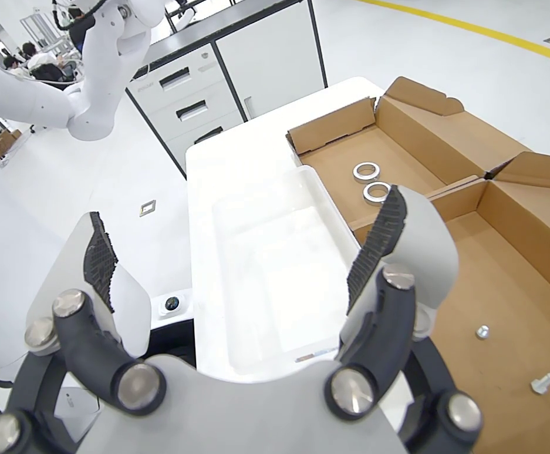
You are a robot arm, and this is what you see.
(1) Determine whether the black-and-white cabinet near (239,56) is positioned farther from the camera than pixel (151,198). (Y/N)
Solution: N.
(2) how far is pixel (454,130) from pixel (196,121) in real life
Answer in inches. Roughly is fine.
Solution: 36 in.
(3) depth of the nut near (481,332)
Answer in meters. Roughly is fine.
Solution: 0.36 m.
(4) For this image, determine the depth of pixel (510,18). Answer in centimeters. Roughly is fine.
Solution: 205 cm.
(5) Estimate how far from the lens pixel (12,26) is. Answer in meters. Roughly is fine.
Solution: 4.37 m.
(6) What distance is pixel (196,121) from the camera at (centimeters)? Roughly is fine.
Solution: 110 cm.
